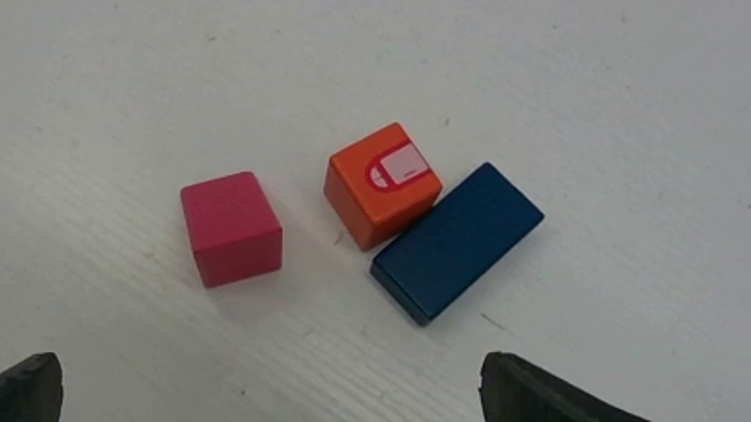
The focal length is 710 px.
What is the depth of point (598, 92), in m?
0.28
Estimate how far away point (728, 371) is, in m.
0.25
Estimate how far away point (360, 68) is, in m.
0.29
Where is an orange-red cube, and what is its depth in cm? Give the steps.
Location: (381, 185)
Endpoints: (338, 212), (423, 155)
Size in pixels = √((423 - 338)² + (212 - 155)²) = 102 px
Physical size ≈ 3.6 cm
Depth = focal length × physical size / size in pixels = 710 × 3.6 / 102 = 25.1 cm
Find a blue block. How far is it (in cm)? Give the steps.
Location: (440, 256)
Endpoints: (393, 297), (516, 187)
Size in pixels = √((516 - 393)² + (297 - 187)²) = 165 px
Physical size ≈ 6.1 cm
Depth = focal length × physical size / size in pixels = 710 × 6.1 / 165 = 26.2 cm
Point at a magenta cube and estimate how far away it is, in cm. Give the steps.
Location: (235, 226)
Endpoints: (190, 239), (275, 216)
Size in pixels = √((275 - 190)² + (239 - 216)²) = 88 px
Physical size ≈ 2.8 cm
Depth = focal length × physical size / size in pixels = 710 × 2.8 / 88 = 22.6 cm
